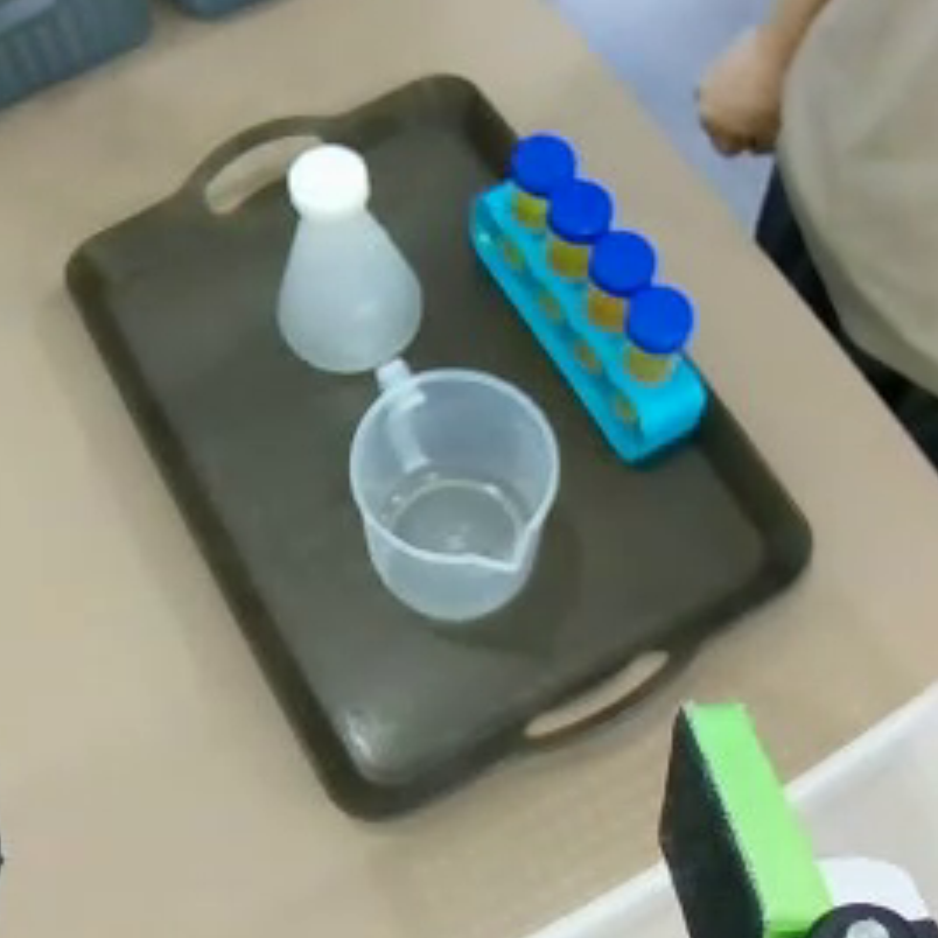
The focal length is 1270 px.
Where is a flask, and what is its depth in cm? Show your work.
Pixel: (337, 260)
Edges: (288, 259), (404, 259)
Apparent size = 404 - 288 = 116 px
True size ≈ 6.3 cm
Depth = focal length * true size / apparent size = 1270 * 6.3 / 116 = 69.0 cm
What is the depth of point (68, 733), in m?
0.658
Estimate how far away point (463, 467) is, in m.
0.665
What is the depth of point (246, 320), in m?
0.756
